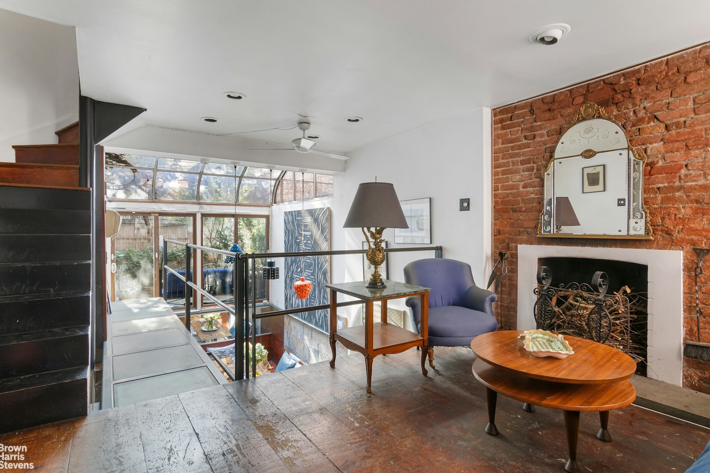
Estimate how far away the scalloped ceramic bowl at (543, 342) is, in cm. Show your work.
Edges: (523, 345), (572, 348)
Physical size ~ 25.9 cm
Apparent size = sqrt((572 - 523)**2 + (348 - 345)**2) = 49 px
Focal length ~ 350 px
Depth = focal length * physical size / apparent size = 350 * 25.9 / 49 = 185.0 cm
